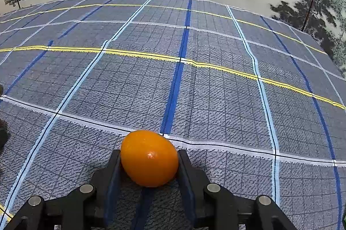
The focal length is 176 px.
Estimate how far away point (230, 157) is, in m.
0.125
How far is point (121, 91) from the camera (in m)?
0.172
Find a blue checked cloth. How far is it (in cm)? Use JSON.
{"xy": [178, 88], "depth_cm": 17.4}
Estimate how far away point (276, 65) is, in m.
0.210
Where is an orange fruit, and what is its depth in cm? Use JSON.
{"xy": [149, 158], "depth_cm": 9.6}
